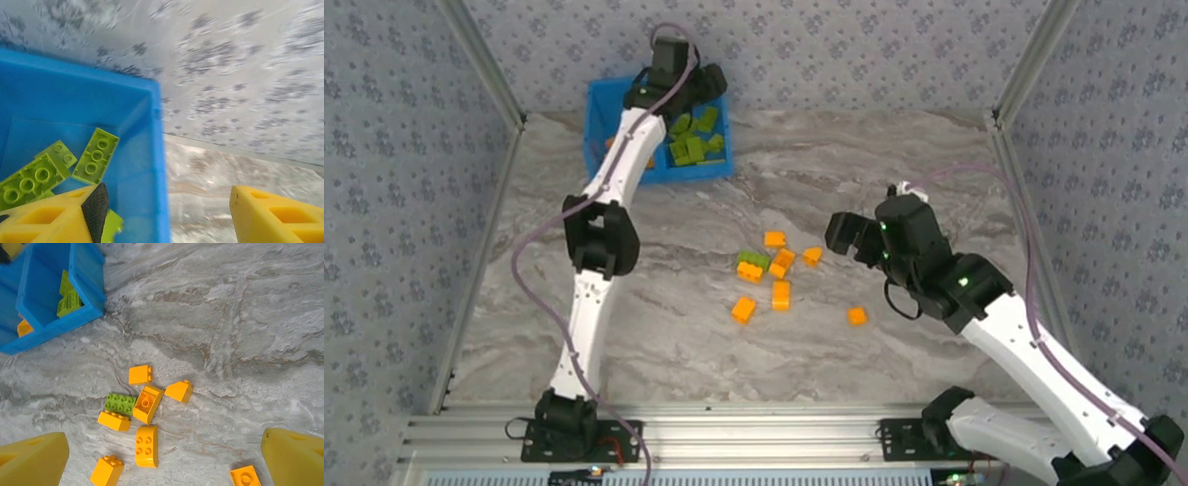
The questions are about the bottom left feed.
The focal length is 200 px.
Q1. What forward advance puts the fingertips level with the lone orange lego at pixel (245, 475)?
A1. 9.8 centimetres.

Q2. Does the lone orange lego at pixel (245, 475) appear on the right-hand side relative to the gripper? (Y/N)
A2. Y.

